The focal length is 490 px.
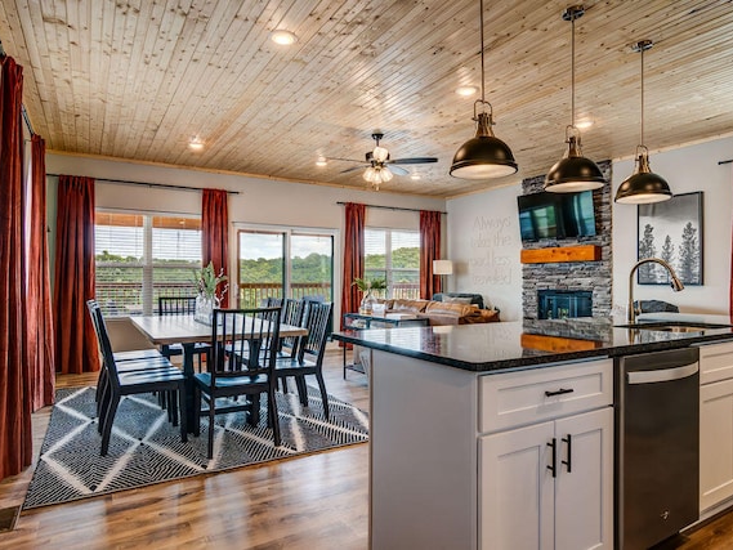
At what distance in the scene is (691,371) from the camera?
7.15 ft

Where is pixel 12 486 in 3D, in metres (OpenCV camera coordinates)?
(-2.02, 1.20, 2.79)

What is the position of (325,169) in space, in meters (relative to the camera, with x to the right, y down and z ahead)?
(-0.59, -1.51, 6.97)

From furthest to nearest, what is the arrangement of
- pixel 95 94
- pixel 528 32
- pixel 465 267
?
pixel 465 267
pixel 95 94
pixel 528 32

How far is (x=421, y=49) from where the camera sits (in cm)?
334

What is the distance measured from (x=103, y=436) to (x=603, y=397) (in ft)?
9.93

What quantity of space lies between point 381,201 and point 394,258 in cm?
105

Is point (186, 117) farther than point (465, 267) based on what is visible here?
No

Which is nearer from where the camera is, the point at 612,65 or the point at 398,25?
the point at 398,25

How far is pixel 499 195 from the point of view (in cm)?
822

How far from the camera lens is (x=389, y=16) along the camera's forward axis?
2.92 m

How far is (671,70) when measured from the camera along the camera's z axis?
3.67 meters

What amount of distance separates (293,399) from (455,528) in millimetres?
3206

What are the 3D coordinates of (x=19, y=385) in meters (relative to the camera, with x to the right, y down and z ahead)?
(-2.07, 0.66, 2.92)

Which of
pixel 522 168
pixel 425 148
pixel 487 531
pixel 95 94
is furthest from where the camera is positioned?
pixel 522 168

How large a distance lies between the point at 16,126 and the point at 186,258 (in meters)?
3.96

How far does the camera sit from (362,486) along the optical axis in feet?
9.25

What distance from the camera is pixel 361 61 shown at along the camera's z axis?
3.54 meters

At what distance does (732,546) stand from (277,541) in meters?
2.07

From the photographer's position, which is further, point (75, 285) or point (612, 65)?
point (75, 285)

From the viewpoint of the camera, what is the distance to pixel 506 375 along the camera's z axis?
1.63 meters

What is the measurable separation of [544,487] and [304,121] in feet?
13.6

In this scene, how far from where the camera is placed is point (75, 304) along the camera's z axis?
6077 mm
